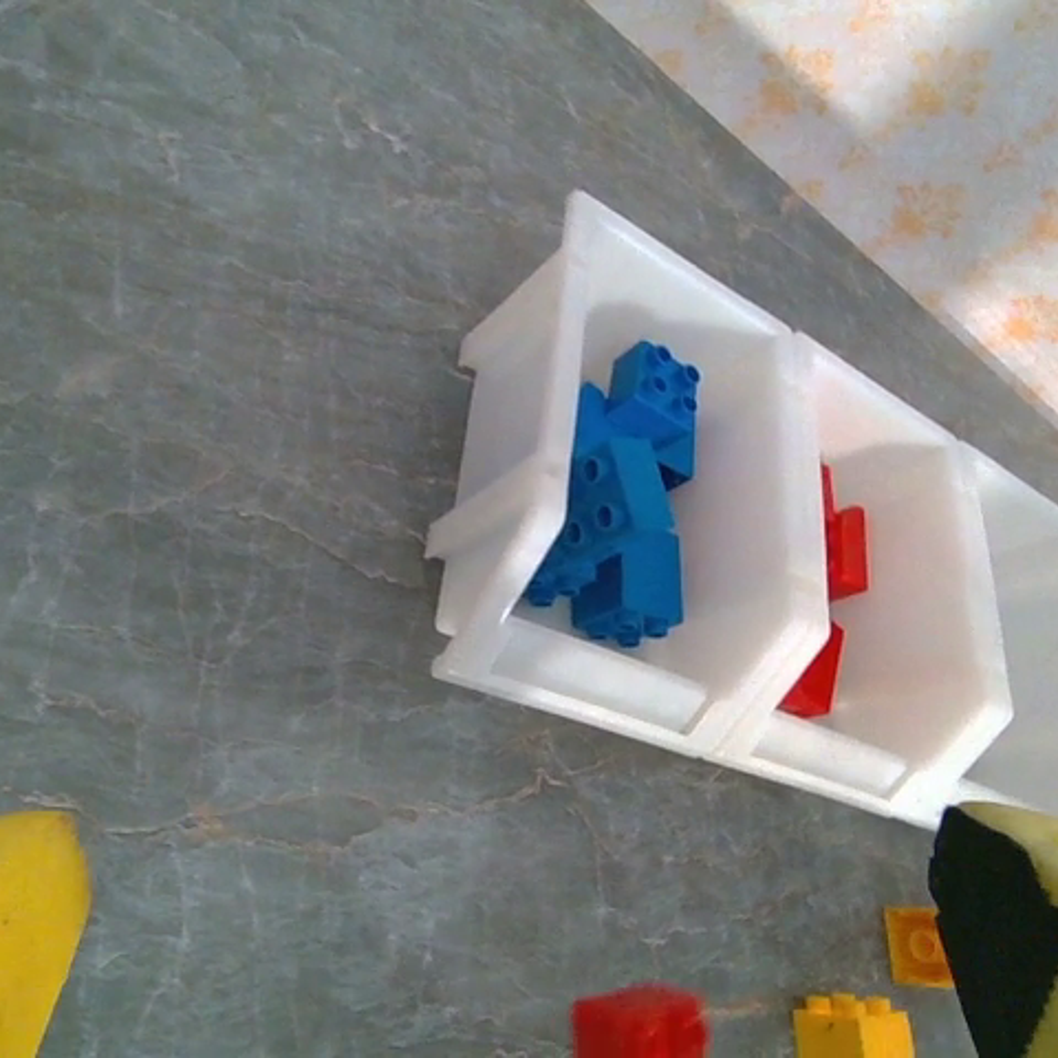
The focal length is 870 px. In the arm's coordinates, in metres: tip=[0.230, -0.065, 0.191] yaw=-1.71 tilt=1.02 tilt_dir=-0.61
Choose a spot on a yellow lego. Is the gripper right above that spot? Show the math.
Yellow lego: pixel (838, 1026)
Spot straight below the gripper: (113, 886)
Gap right in the picture ≈ 0.269 m
Gap up in the picture ≈ -0.049 m
Picture right, in the arm's axes = (cos(yaw), sin(yaw)) = (cos(-1.71), sin(-1.71)) = (-0.139, -0.990)
Picture up, in the arm's axes = (-sin(yaw), cos(yaw)) = (0.990, -0.139)
Move = gap right · picture right + gap up · picture up = 0.269 · (-0.139, -0.990) + (-0.049) · (0.990, -0.139) = (-0.086, -0.259) m
Goal = tip + move = (0.230, -0.065) + (-0.086, -0.259) = (0.144, -0.324) m
Length of the move = √((-0.086)² + (-0.259)²) = 0.273 m
Lined up (within 0.02 m)? 0.273 ≥ 0.02, so no
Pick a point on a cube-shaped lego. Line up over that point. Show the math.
Cube-shaped lego: pixel (651, 402)
Spot straight below the gripper: (113, 886)
Gap right in the picture ≈ 0.163 m
Gap up in the picture ≈ 0.179 m
Picture right, in the arm's axes = (cos(yaw), sin(yaw)) = (cos(-1.71), sin(-1.71)) = (-0.139, -0.990)
Picture up, in the arm's axes = (-sin(yaw), cos(yaw)) = (0.990, -0.139)
Move = gap right · picture right + gap up · picture up = 0.163 · (-0.139, -0.990) + 0.179 · (0.990, -0.139) = (0.155, -0.186) m
Goal = tip + move = (0.230, -0.065) + (0.155, -0.186) = (0.385, -0.251) m
Length of the move = √(0.155² + (-0.186)²) = 0.242 m
Already lined up (within 0.02 m)? 0.242 ≥ 0.02, so no
